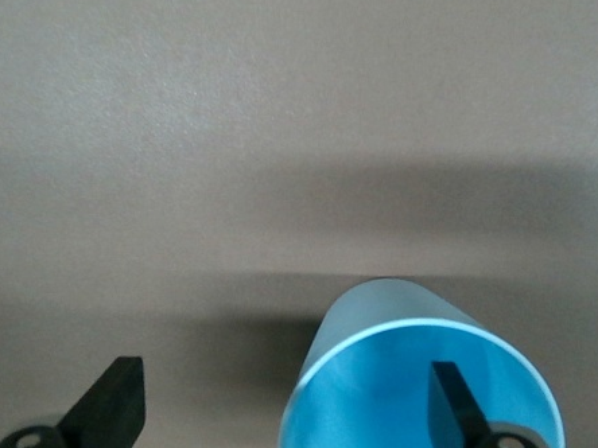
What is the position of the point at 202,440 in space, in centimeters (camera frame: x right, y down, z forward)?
(-4.2, 9.5, 23.5)

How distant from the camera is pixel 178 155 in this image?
0.216 metres

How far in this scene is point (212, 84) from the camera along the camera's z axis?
8.32 inches

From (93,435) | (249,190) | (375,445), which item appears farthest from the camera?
(249,190)

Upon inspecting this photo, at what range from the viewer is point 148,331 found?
229 millimetres

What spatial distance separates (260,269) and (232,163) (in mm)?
46

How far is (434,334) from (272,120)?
0.112 m

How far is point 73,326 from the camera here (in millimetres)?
230

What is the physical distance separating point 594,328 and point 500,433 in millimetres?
136

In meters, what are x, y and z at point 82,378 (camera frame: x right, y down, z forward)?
(-0.094, 0.067, 0.233)

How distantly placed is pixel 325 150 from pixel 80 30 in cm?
11.1

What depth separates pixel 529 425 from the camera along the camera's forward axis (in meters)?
0.155

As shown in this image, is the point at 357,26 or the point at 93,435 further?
the point at 357,26

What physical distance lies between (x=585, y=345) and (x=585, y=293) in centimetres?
2.3

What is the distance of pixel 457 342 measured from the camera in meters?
0.210

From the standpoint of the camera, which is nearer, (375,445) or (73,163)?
(375,445)

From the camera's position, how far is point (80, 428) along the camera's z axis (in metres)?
0.121

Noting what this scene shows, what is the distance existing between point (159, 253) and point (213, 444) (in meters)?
0.088

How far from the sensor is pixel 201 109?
0.213 metres

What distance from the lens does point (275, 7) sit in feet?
0.674

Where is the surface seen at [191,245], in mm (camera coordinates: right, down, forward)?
(-45, 9, 222)

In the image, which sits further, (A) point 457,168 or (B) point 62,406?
(B) point 62,406

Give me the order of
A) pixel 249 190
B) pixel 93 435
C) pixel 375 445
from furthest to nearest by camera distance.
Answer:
1. pixel 249 190
2. pixel 375 445
3. pixel 93 435
